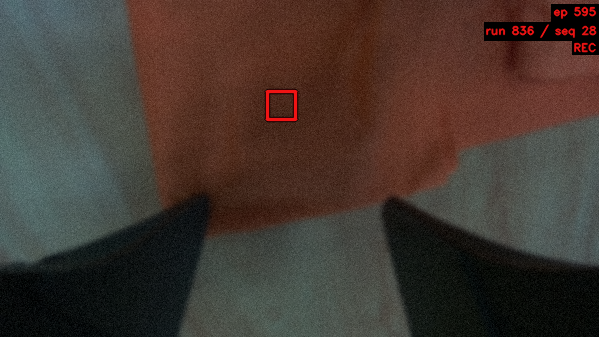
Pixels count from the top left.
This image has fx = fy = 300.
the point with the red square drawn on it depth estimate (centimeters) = 15.1
